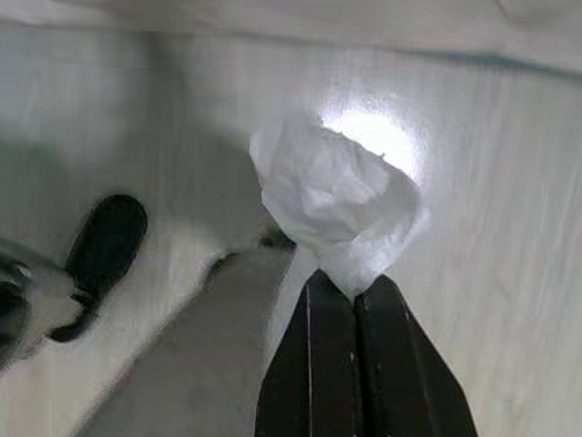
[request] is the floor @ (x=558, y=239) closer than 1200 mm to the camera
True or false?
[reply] true
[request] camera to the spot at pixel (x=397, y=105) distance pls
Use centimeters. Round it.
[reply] about 62 cm
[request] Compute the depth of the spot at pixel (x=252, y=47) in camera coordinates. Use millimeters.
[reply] about 600 mm
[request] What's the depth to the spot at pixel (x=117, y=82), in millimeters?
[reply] about 603 mm
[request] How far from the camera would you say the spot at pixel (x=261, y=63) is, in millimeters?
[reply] about 601 mm
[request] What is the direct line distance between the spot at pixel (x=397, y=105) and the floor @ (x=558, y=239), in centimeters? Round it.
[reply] about 26 cm
